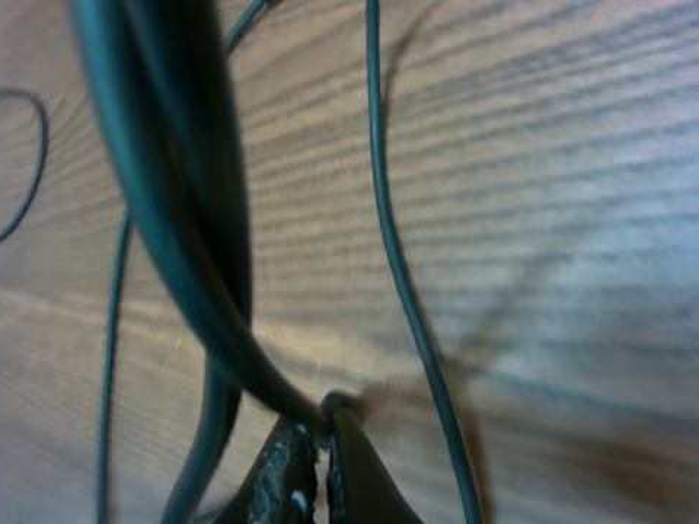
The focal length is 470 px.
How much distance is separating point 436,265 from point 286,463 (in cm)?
8.7

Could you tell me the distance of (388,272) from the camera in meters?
0.151

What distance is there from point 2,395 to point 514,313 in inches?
11.28

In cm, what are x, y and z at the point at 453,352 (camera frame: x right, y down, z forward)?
(3.0, 2.6, 13.6)

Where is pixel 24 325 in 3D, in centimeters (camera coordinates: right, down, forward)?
(-18.8, 3.7, 26.3)

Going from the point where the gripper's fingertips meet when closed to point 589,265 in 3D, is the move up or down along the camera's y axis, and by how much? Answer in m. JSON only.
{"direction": "up", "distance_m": 0.034}

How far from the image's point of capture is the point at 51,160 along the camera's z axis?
280mm

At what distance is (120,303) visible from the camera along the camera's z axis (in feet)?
0.722

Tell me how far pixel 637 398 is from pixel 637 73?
82 mm

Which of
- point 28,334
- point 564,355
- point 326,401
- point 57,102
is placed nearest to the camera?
point 564,355

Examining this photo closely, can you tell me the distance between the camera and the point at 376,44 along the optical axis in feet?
0.548

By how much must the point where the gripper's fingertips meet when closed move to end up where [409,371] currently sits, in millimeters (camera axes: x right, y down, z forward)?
(22, -2, 47)

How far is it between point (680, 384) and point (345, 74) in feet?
0.456

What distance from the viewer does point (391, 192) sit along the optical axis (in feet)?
0.510

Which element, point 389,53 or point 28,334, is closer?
point 389,53

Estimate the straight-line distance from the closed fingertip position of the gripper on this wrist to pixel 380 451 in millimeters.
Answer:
54

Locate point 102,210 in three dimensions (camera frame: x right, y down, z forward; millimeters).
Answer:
(-129, -27, 241)

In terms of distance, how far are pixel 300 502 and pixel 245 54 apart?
0.631 ft

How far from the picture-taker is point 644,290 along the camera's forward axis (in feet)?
0.379

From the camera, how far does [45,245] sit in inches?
10.45

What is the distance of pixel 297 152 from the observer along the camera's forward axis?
0.587 feet

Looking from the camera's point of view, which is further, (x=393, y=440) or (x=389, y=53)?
(x=389, y=53)

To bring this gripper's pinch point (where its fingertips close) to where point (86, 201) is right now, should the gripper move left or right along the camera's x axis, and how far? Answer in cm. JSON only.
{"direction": "left", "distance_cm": 13.9}

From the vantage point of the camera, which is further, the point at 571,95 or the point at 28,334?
the point at 28,334

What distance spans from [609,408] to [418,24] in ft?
0.429

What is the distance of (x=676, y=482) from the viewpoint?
106mm

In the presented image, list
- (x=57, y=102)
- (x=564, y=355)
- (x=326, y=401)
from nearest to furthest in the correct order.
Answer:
(x=564, y=355), (x=326, y=401), (x=57, y=102)
